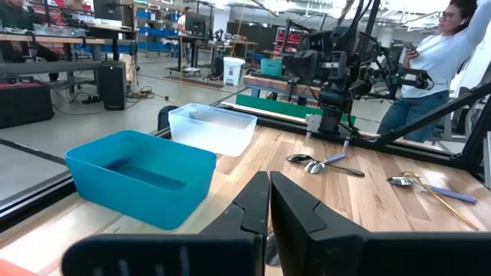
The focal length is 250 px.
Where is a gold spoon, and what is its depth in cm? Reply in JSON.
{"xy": [411, 175], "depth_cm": 58.0}
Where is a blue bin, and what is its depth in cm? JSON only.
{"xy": [147, 185], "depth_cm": 30.2}
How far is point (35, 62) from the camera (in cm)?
276.6
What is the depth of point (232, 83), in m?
4.806
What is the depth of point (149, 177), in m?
0.434
